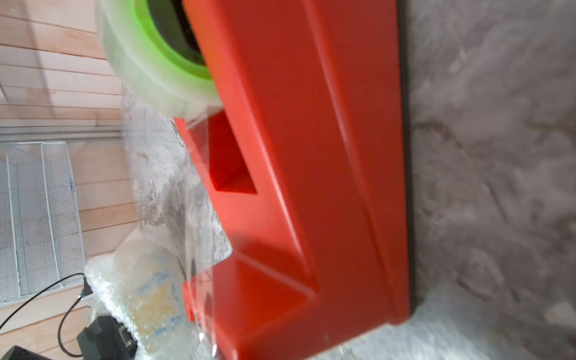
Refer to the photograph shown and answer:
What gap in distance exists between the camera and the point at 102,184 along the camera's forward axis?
0.691 m

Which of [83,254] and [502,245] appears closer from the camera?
[502,245]

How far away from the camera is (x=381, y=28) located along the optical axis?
78 millimetres

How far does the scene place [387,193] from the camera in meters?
0.081

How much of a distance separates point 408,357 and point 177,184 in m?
0.295

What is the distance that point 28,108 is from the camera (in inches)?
22.48

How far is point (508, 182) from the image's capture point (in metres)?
0.073

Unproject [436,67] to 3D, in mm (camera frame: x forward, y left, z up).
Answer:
(82, -43, 31)

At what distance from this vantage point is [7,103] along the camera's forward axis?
0.538 meters

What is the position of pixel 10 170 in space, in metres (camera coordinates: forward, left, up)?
(0.550, 0.664, 0.021)

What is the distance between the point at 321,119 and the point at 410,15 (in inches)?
1.82

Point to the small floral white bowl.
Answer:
[156,295]

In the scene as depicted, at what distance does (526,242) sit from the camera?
71mm

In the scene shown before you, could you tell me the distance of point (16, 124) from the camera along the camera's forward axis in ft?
1.970

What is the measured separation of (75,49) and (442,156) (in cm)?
65.2

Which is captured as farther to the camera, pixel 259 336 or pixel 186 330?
pixel 186 330
